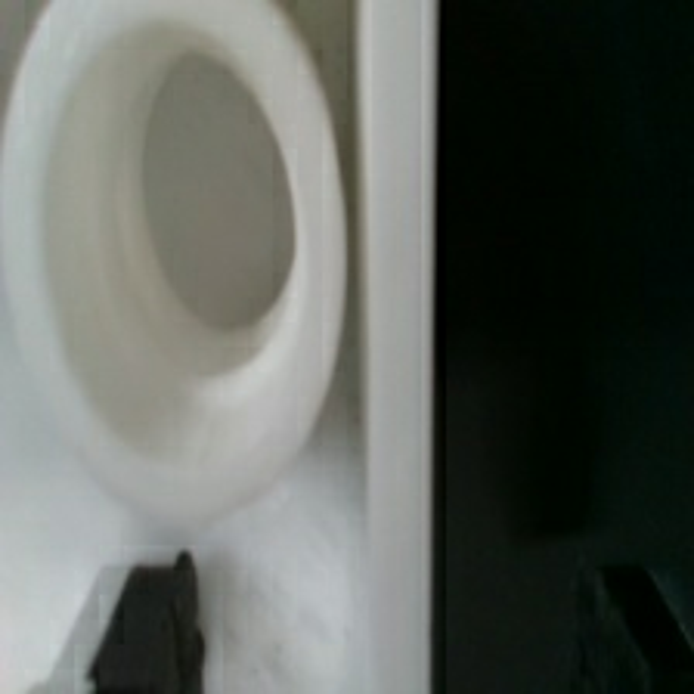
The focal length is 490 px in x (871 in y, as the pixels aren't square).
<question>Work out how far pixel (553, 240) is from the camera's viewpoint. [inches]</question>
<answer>~3.3 inches.</answer>
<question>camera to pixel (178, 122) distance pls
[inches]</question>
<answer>~2.9 inches.</answer>
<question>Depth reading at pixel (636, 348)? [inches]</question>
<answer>~3.5 inches.</answer>
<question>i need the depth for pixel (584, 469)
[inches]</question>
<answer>~3.7 inches.</answer>
